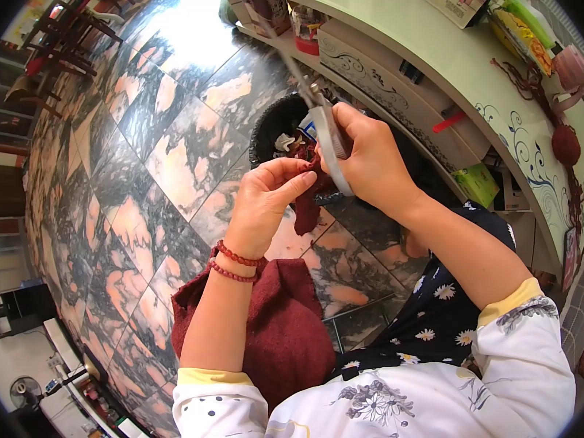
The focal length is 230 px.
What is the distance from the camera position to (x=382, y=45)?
0.40m

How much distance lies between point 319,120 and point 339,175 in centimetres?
5.5

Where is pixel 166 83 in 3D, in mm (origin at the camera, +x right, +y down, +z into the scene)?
(-707, -768, 957)

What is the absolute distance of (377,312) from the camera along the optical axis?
0.76 metres

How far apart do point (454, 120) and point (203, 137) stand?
912 millimetres

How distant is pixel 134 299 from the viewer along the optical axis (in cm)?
100.4

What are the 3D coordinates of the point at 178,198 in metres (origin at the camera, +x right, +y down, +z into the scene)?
(-0.495, -0.089, 0.896)

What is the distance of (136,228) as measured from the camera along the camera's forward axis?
0.96m

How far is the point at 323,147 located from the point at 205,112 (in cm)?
89.2

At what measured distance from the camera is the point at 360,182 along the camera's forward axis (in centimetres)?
21.5

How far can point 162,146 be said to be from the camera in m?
0.93

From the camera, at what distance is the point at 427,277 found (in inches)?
15.12

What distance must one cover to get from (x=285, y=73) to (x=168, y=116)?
61.6cm

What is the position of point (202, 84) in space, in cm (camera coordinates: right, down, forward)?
(-43.7, -65.6, 89.8)

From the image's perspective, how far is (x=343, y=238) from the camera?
0.77 m

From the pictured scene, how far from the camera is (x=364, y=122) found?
19.6cm

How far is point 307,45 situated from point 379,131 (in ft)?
2.23
